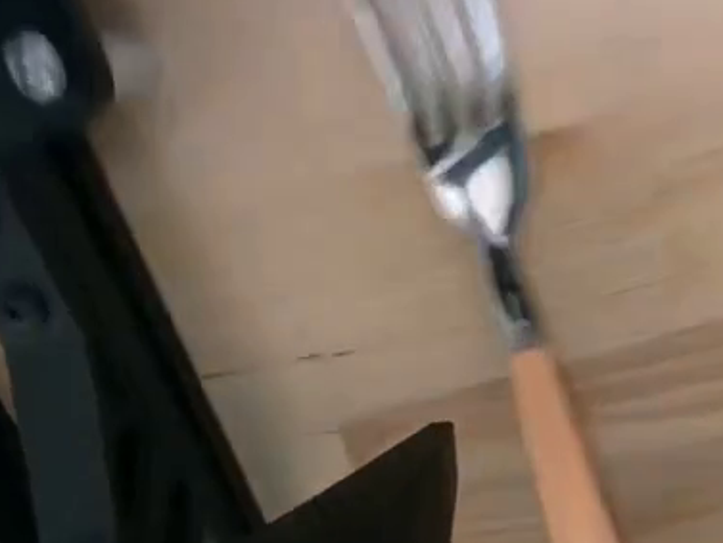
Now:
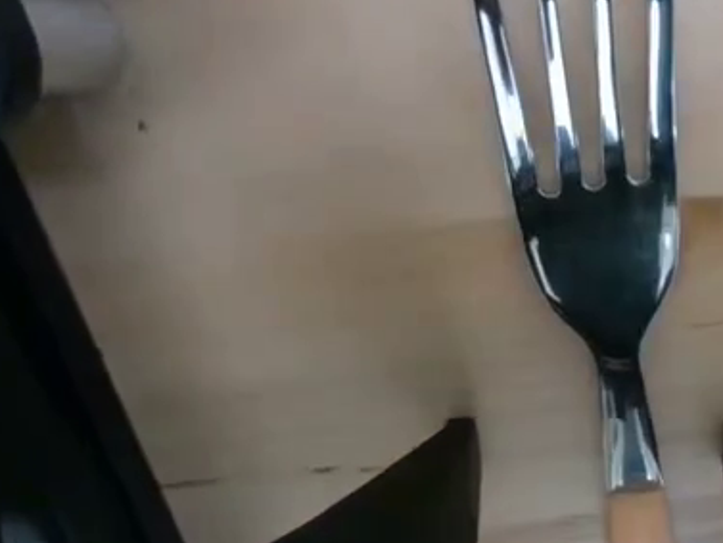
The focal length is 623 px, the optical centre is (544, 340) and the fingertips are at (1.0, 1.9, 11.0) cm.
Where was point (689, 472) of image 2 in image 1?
[572, 339]
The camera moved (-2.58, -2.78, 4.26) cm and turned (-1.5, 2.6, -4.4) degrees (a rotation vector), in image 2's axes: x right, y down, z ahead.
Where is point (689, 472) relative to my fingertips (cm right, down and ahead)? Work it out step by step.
In image 1: (572, 339)
Lens distortion: small
Corrected for the turn = (572, 339) rotated by (1.5, -2.6, 4.4) degrees = (544, 324)
Parallax in y = 324 − 472 = -148 px
Pixels from centre = 324 − 340 = -16 px
Depth = (focal length × move down − pixels from centre × move ahead) ÷ parallax = (623 × (-2.78) − (-16) × 4.26) ÷ (-148) = (-1731.94 − (-68.16)) ÷ (-148) = -1663.78 ÷ (-148) = 11.2 cm
Right of the camera = (x − centre x) × depth ÷ focal length = (689 − 544) × 11.2 ÷ 623 = 2.6 cm
Down from the camera = (y − centre y) × depth ÷ focal length = (472 − 340) × 11.2 ÷ 623 = 2.4 cm
From the fingertips = (right, down, depth) − fingertips = (2.6, 2.4, 11.2) − (1.0, 1.9, 11.0) = (1.6, 0.5, 0.2) cm
Between the fingers? yes
